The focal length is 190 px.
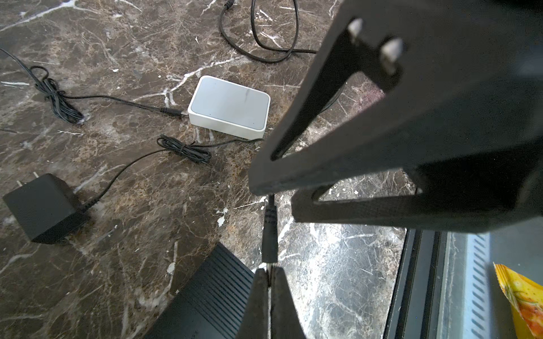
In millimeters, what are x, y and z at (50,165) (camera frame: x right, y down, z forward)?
(-235, -3, 204)

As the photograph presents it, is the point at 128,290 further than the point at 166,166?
No

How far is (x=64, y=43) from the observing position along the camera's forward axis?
268mm

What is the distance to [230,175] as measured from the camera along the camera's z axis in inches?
9.66

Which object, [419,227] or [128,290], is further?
[128,290]

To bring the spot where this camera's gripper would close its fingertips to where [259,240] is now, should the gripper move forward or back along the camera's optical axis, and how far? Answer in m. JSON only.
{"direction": "forward", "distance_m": 0.128}

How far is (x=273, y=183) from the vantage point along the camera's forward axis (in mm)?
76

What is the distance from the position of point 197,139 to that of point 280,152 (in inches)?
7.91

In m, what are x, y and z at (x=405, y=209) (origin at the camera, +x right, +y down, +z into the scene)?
(0.057, 0.016, 0.079)

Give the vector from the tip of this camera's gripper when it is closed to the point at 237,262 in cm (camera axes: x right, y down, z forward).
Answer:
(-2.9, 3.3, 8.8)

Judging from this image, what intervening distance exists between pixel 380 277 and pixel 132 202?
12.00 inches

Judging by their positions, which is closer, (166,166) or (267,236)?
(267,236)

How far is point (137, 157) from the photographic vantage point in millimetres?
228

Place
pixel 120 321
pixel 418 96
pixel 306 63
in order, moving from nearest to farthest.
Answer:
pixel 418 96, pixel 120 321, pixel 306 63

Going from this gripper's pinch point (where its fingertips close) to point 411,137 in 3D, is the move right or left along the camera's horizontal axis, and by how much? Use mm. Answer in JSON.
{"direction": "right", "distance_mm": 32}

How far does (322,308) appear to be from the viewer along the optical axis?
20.9 centimetres

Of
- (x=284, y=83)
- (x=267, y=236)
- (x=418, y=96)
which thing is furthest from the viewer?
(x=284, y=83)

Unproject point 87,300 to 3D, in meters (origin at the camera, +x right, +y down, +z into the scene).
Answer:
(-0.161, 0.109, 0.169)

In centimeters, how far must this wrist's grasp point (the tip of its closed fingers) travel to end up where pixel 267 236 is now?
1.9

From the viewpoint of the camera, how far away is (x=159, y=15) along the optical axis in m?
0.334

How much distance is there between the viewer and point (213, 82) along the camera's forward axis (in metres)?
0.270

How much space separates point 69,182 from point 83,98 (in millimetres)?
107

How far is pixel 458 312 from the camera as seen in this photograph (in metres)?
0.238

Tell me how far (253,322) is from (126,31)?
41.2 cm

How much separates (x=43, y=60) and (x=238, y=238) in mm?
337

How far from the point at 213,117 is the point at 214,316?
20.2 cm

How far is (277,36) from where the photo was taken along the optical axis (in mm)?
385
